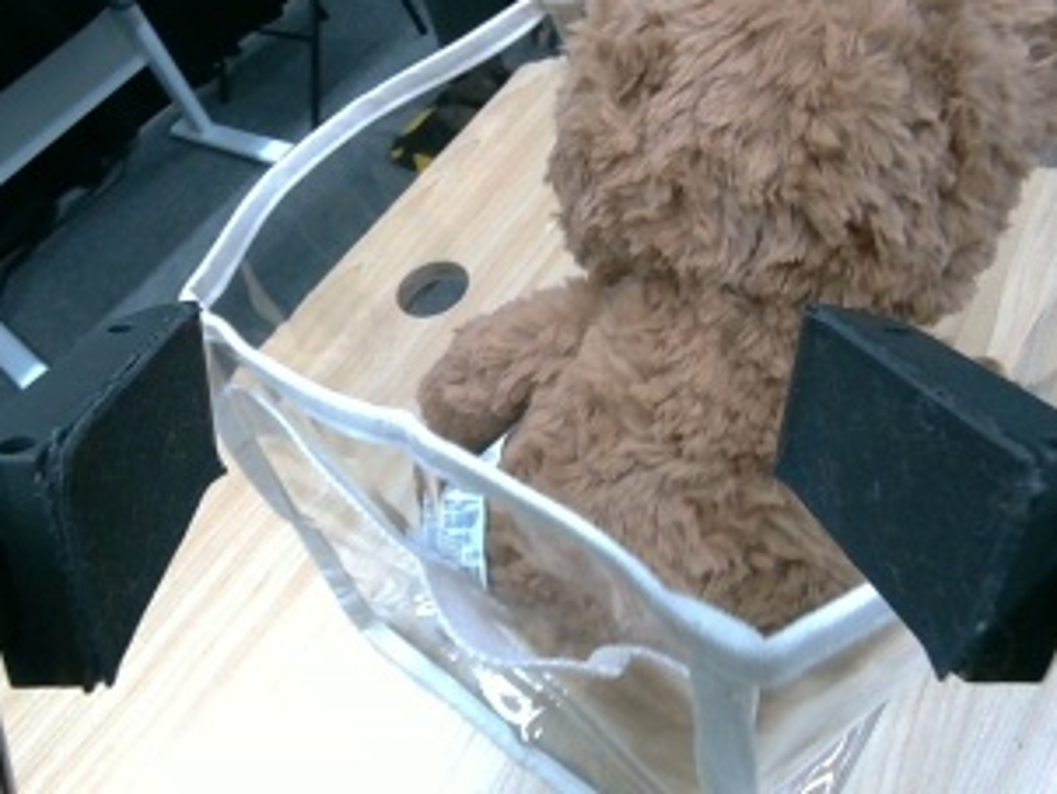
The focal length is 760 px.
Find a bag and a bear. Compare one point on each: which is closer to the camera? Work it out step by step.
Bag: at (446, 463), depth ≈ 16.4 cm
Bear: at (740, 271), depth ≈ 19.8 cm
Depths: 16.4 < 19.8
Closer to the camera: bag
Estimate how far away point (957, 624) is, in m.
0.075
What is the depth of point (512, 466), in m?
0.245
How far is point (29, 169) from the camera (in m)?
2.032
